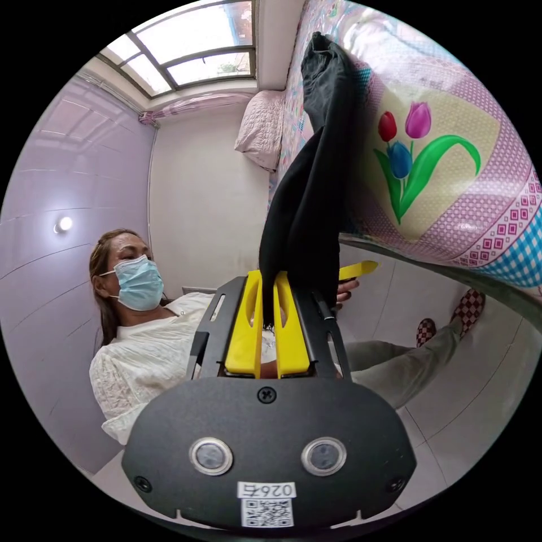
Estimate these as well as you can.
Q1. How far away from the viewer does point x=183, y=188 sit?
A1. 2.49 metres

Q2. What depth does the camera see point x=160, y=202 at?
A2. 2.58 metres

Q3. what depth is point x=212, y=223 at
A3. 2.79 metres

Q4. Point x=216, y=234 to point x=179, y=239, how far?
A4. 0.84 metres

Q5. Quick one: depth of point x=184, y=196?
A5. 2.57 metres

